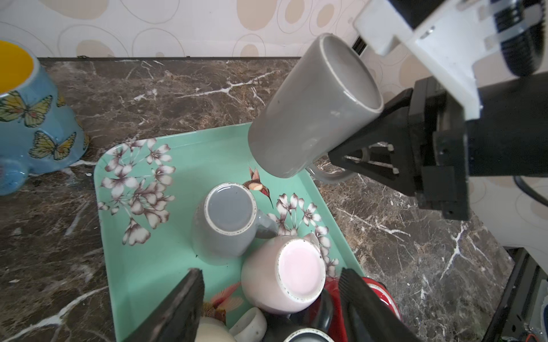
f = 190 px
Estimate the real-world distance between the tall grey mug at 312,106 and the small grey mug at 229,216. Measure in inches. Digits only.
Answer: 4.8
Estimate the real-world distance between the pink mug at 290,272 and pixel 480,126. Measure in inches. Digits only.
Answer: 6.7
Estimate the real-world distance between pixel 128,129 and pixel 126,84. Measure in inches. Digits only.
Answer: 3.8
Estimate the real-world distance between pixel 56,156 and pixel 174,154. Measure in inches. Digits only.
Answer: 5.1
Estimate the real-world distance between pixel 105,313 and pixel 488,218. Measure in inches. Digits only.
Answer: 33.8
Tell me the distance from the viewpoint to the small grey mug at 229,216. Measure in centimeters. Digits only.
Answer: 18.8
